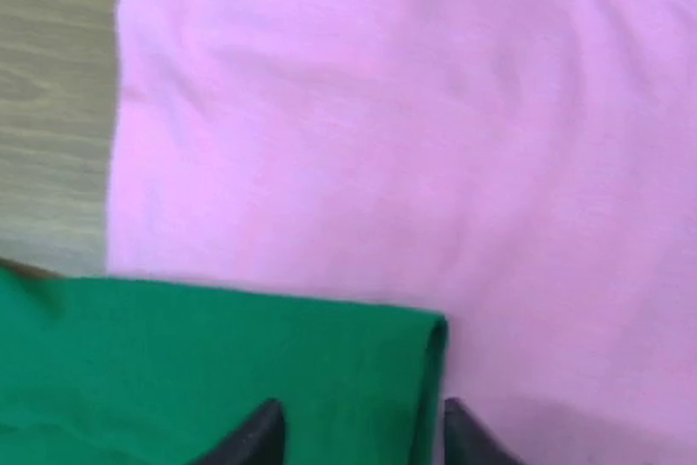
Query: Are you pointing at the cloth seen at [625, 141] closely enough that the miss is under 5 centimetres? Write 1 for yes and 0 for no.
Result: 0
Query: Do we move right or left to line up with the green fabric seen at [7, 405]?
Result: left
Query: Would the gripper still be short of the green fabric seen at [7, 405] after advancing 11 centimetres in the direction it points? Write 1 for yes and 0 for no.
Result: 0
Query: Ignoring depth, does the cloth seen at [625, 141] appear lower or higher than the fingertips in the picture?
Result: higher
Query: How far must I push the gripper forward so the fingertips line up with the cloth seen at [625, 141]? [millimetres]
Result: 95 millimetres
